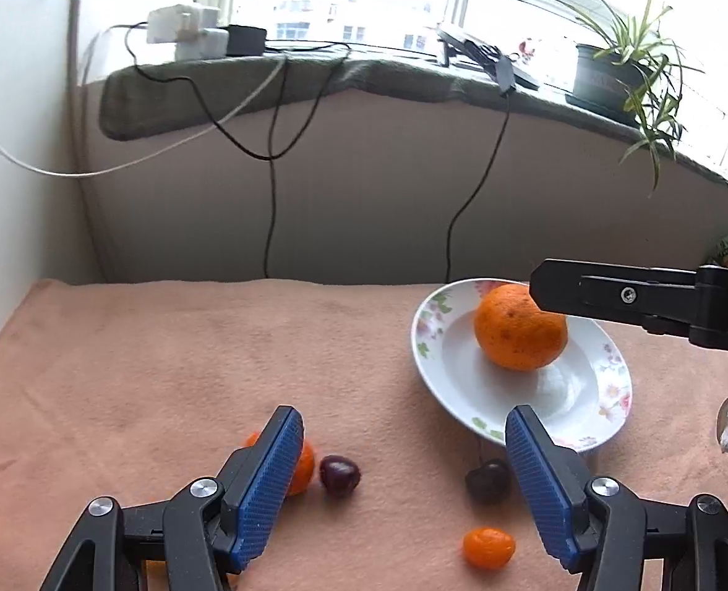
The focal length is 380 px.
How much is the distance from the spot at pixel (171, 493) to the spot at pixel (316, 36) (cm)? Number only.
121.2
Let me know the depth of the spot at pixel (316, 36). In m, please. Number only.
0.974
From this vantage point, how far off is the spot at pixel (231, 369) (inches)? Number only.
10.1
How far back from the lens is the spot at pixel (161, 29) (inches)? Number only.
13.2
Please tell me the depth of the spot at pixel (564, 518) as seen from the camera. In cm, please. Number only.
6.0
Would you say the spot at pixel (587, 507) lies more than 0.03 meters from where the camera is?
Yep.
